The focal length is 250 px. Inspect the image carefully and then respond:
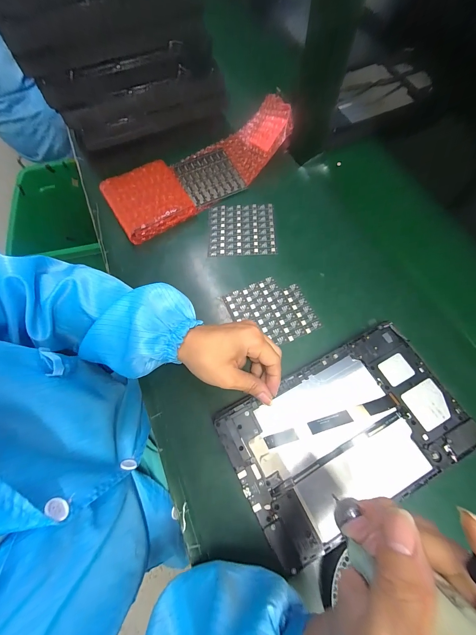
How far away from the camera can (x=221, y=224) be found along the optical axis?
38.7 centimetres

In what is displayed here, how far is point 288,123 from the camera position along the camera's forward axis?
39.0 cm

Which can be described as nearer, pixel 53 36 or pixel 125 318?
pixel 125 318

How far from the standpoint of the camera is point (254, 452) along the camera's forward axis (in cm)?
25.9

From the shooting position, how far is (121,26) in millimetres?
315

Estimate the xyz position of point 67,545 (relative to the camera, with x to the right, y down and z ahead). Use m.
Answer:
(-0.142, 0.190, 0.205)

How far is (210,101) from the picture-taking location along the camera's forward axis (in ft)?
1.33

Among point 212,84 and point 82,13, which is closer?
point 82,13

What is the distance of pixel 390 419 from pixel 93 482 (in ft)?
1.03

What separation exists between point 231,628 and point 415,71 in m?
0.80

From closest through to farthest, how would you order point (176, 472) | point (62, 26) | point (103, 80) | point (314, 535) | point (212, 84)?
point (314, 535), point (176, 472), point (62, 26), point (103, 80), point (212, 84)

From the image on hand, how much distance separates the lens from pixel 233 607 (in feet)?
0.59

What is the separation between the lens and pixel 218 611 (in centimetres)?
18.1

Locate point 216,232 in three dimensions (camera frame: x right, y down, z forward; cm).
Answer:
(-3.3, -12.9, 38.2)

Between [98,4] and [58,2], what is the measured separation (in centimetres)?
4.2

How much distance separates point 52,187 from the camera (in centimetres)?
69.1

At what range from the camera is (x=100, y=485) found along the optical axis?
0.25 m

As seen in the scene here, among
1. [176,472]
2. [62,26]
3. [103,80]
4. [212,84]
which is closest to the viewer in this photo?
[176,472]

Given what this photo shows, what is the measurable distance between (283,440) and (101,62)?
525mm

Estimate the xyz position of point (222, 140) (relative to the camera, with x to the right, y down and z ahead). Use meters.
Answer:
(-0.028, -0.316, 0.449)

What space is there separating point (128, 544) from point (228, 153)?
1.893ft

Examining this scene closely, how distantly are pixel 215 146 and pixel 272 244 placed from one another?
0.754 feet
